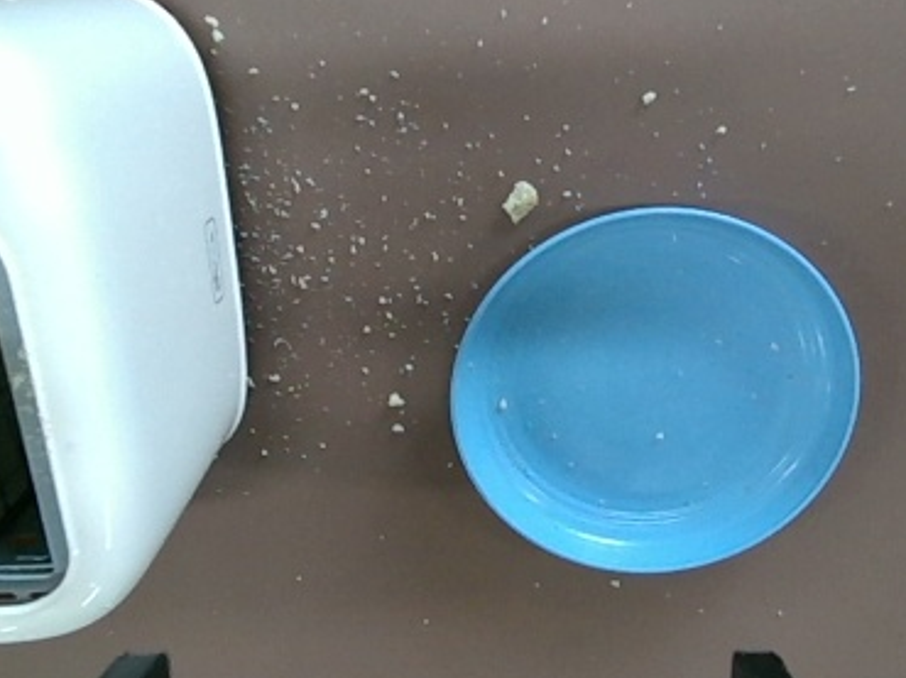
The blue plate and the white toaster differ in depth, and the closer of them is the white toaster.
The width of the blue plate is 197 millimetres.
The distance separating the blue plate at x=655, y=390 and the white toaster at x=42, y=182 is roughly 296 millimetres.
